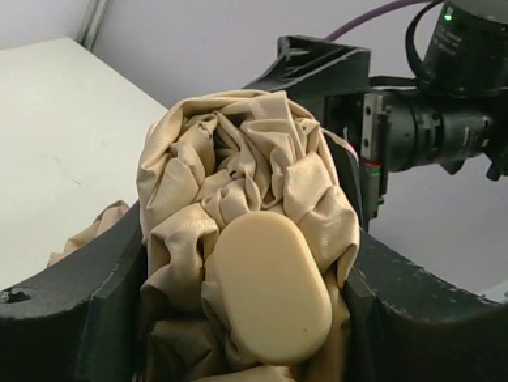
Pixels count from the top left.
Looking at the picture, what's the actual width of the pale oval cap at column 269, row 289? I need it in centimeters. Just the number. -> 1.7
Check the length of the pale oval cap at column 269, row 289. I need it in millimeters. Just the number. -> 25
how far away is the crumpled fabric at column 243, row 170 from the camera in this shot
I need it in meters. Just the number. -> 0.101
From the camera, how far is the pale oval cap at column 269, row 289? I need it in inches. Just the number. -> 3.3
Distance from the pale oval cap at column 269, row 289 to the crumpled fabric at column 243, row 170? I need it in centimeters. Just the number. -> 2.6
